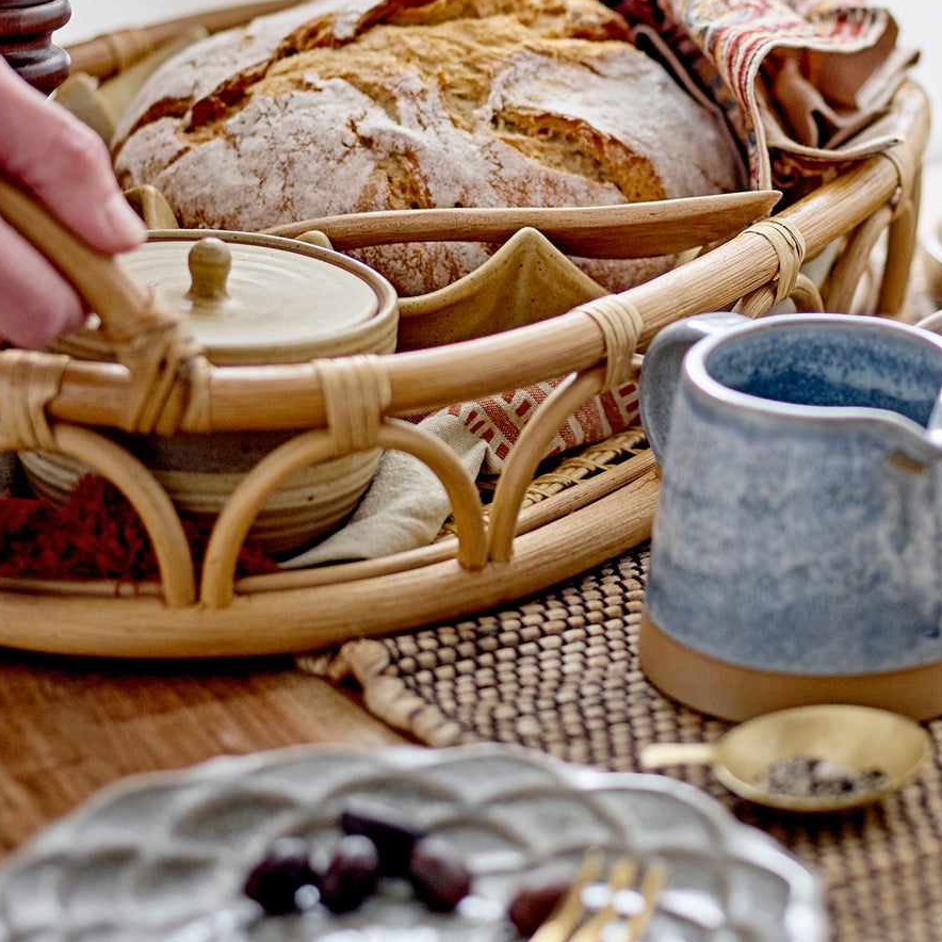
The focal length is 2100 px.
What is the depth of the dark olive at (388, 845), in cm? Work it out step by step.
Edge pixels: (342, 811), (419, 839)
Physical span across the view ≈ 2.5 cm
Apparent span = √((419 − 342)² + (839 − 811)²) = 82 px
Distance = focal length × physical span / apparent span = 2100 × 2.5 / 82 = 64.0 cm
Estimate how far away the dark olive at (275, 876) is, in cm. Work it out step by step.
Edge pixels: (308, 845), (260, 906)
Physical span across the view ≈ 2.3 cm
Apparent span = √((308 − 260)² + (906 − 845)²) = 78 px
Distance = focal length × physical span / apparent span = 2100 × 2.3 / 78 = 61.9 cm
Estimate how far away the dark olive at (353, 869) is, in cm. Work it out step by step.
Edge pixels: (369, 838), (331, 912)
Physical span across the view ≈ 2.5 cm
Apparent span = √((369 − 331)² + (912 − 838)²) = 83 px
Distance = focal length × physical span / apparent span = 2100 × 2.5 / 83 = 63.3 cm
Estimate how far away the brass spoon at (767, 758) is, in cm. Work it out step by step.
Edge pixels: (642, 768), (929, 738)
Physical span across the view ≈ 10.1 cm
Apparent span = √((929 − 642)² + (768 − 738)²) = 289 px
Distance = focal length × physical span / apparent span = 2100 × 10.1 / 289 = 73.4 cm
